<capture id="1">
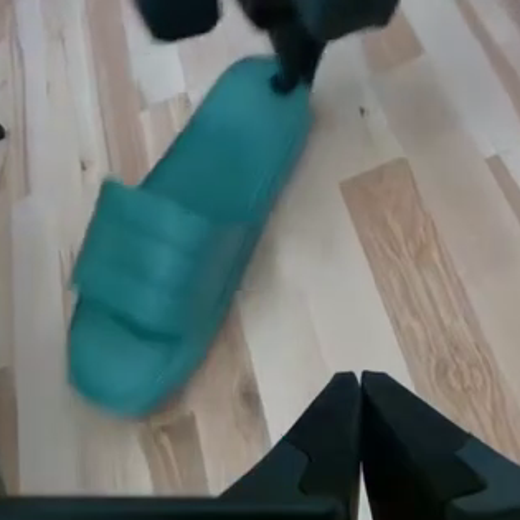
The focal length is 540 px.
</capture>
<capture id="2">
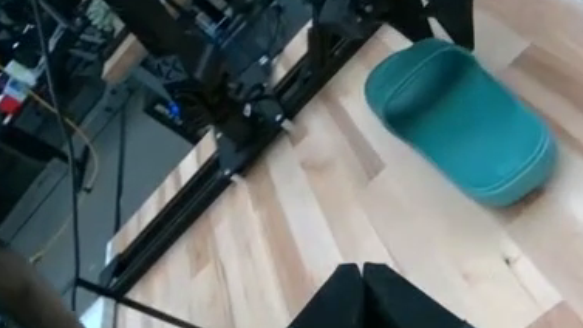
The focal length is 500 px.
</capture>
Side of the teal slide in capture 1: left.
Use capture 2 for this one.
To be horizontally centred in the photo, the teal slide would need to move left.
